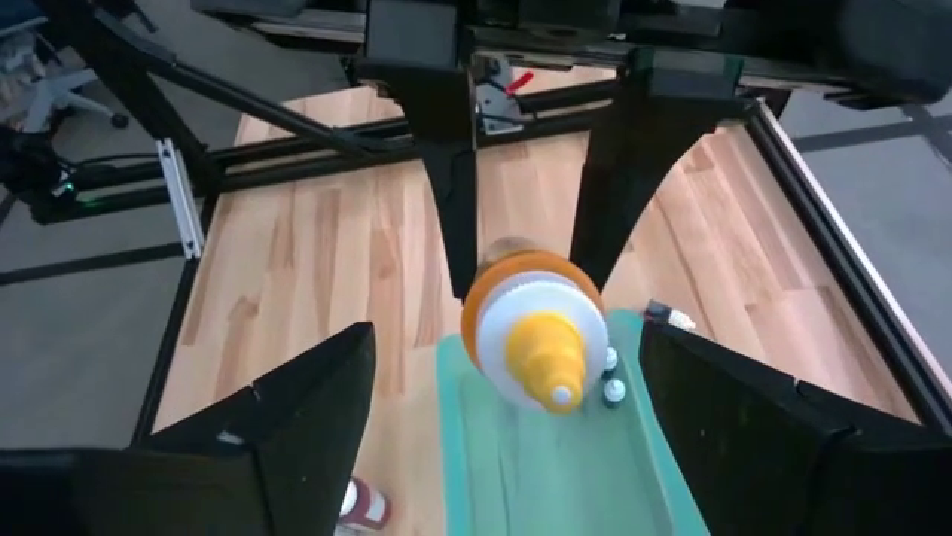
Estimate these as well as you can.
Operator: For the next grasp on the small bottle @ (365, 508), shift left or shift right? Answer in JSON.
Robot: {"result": "left"}
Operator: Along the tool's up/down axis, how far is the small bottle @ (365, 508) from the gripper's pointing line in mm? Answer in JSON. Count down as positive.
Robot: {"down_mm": 258}
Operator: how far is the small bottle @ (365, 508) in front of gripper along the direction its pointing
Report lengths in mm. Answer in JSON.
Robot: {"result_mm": 193}
